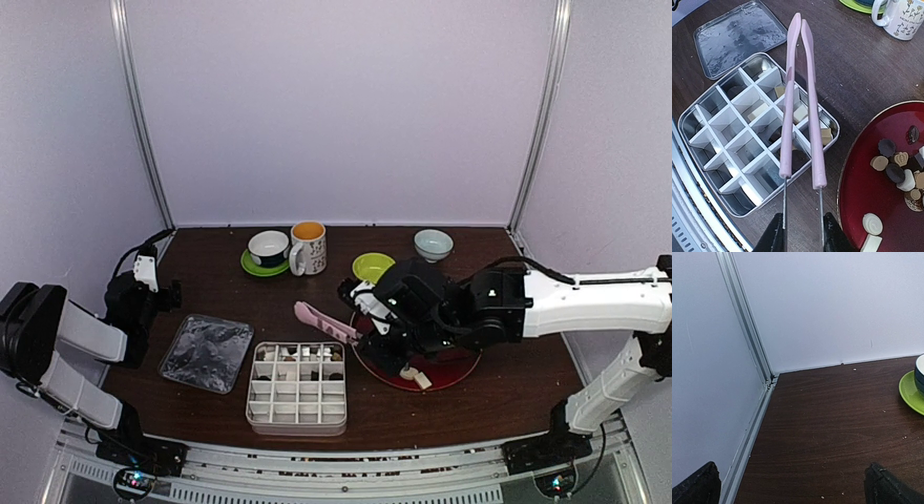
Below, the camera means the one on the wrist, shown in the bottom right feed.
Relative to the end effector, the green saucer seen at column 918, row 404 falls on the right.
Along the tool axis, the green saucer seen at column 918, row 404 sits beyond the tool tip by 15.4 centimetres.
